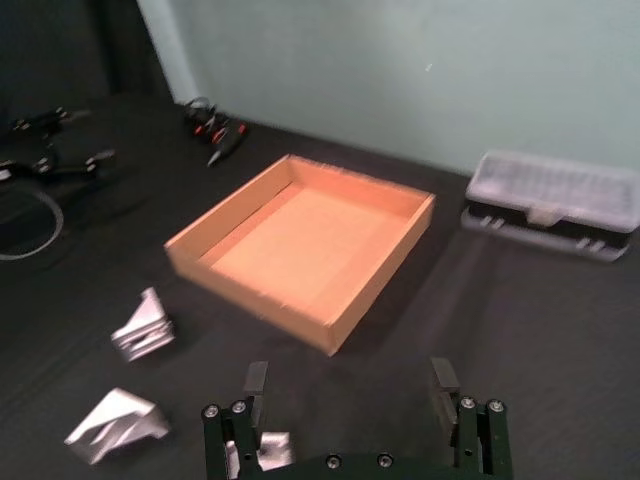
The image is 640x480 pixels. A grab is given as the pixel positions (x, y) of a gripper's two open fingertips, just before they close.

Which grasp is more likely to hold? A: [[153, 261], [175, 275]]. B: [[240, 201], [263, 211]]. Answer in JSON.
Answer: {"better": "B", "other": "finger_hits_object"}

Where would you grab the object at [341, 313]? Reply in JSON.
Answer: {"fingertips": [[370, 263], [412, 276]]}

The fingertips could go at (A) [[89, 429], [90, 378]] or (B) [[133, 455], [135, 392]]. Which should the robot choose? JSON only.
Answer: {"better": "B", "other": "finger_hits_object"}

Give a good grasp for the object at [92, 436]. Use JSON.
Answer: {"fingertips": [[70, 469], [163, 400]]}

